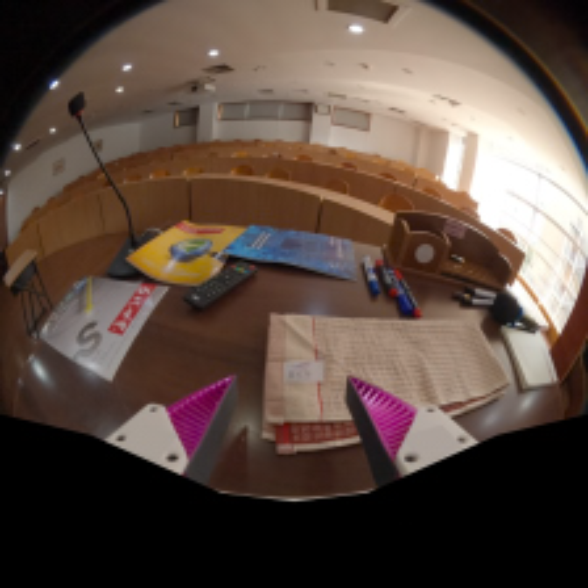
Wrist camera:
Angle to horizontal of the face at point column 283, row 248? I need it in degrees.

4 deg

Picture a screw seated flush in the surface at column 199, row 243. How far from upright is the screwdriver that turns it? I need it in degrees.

1 deg

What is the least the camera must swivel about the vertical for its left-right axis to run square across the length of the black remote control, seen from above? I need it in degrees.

25 deg

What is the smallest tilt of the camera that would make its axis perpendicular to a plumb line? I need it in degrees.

37 deg

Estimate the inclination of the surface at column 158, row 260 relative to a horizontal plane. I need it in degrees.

24 deg

